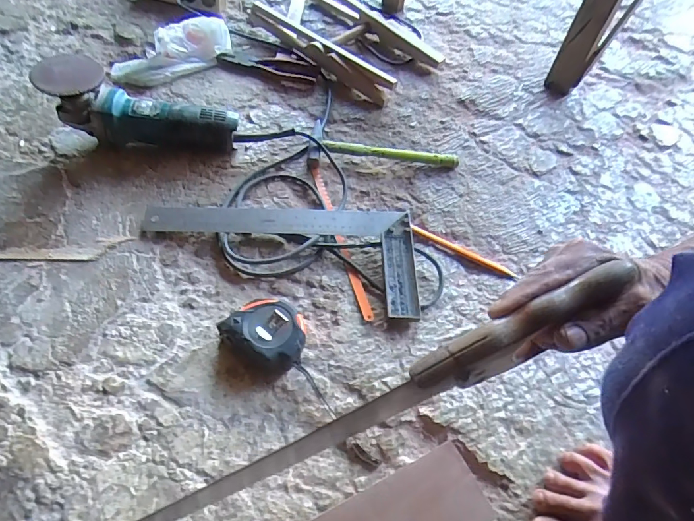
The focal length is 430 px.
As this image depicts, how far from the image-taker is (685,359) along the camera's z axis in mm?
154

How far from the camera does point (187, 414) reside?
17.06 inches

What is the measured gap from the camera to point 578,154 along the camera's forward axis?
30.07 inches

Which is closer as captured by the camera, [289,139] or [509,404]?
[509,404]

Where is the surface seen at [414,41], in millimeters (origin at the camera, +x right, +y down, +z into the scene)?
(135, -445, 898)

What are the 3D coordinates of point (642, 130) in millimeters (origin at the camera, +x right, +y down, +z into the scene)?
(524, -231, 819)

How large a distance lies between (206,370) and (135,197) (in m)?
0.281

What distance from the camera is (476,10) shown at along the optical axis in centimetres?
103.8

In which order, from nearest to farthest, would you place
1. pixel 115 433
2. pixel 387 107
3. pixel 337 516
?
pixel 337 516 < pixel 115 433 < pixel 387 107

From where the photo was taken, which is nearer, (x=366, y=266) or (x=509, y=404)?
(x=509, y=404)

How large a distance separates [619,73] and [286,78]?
674mm

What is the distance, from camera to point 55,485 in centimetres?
37.5

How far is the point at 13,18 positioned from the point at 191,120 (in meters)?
0.524

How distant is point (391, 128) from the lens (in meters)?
0.770

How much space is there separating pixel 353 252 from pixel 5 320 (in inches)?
16.45

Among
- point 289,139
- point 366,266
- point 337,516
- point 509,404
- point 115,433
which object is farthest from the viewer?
point 289,139

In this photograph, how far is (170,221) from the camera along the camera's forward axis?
0.556 m

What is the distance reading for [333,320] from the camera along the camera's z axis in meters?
0.522

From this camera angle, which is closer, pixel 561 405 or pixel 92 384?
pixel 92 384

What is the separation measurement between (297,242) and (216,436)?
257 mm

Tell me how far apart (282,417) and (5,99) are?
685 millimetres

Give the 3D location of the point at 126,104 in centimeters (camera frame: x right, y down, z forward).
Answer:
(-31.6, -22.3, 59.8)

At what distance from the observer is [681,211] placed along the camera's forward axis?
27.58 inches
